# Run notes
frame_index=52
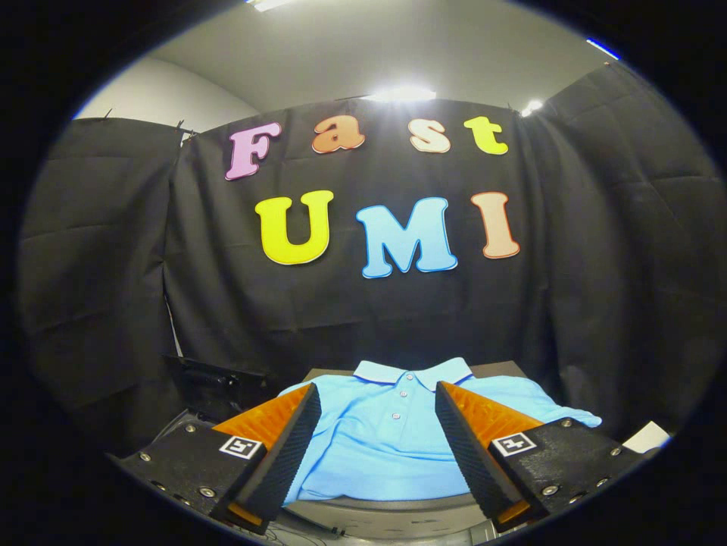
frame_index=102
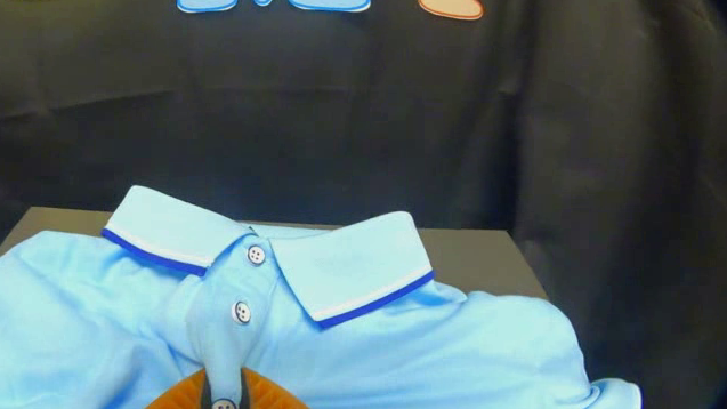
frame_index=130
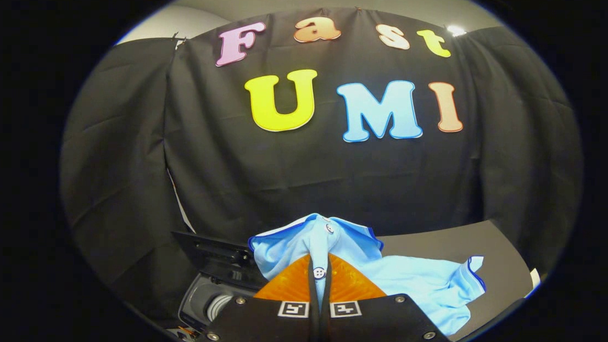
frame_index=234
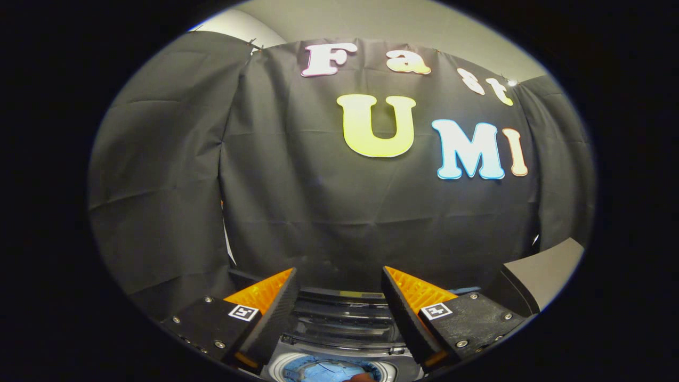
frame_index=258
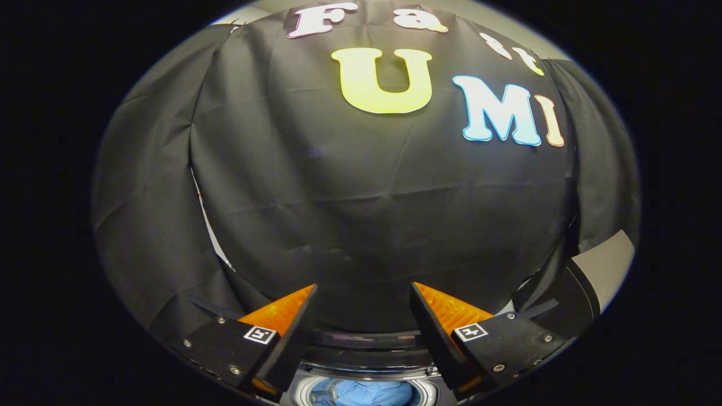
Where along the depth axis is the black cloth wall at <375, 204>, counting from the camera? 56.4 cm.
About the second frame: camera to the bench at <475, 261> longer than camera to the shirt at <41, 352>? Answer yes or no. Yes.
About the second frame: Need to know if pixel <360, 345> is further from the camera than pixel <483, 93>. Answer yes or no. No.
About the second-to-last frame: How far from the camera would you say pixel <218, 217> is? 53.0 cm.
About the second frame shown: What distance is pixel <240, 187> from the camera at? 74.4 cm.
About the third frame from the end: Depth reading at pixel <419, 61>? 56.7 cm.
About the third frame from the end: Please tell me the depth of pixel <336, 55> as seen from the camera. 65.2 cm.
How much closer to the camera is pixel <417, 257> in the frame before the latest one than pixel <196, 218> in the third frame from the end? 16.8 cm.
